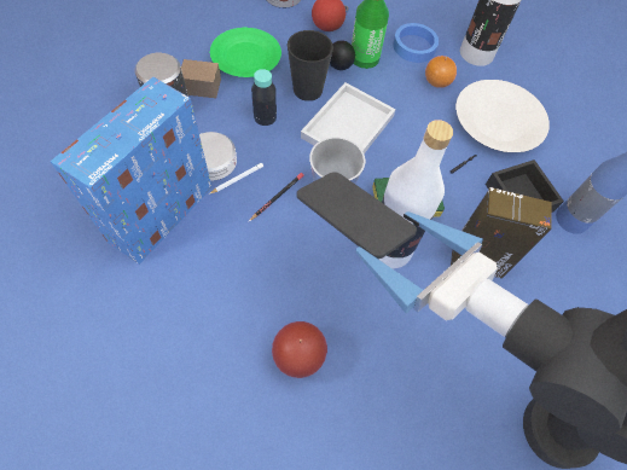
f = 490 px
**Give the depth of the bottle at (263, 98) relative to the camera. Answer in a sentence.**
In this image, the depth of the bottle at (263, 98) is roughly 851 mm.

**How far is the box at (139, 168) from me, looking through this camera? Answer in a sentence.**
The distance between the lens and the box at (139, 168) is 641 mm.

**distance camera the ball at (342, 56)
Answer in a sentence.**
Seen from the camera, the ball at (342, 56) lies at a depth of 946 mm.

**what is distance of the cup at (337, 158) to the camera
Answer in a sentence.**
From where the picture was taken, the cup at (337, 158) is about 832 mm away.

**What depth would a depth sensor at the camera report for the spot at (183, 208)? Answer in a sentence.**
In camera coordinates, the spot at (183, 208) has a depth of 796 mm.

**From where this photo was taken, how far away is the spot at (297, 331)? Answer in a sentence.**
Along the camera's viewing axis, the spot at (297, 331) is 664 mm out.

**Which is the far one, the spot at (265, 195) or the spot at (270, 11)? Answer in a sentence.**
In terms of distance to the camera, between the spot at (265, 195) and the spot at (270, 11) the larger belongs to the spot at (270, 11).

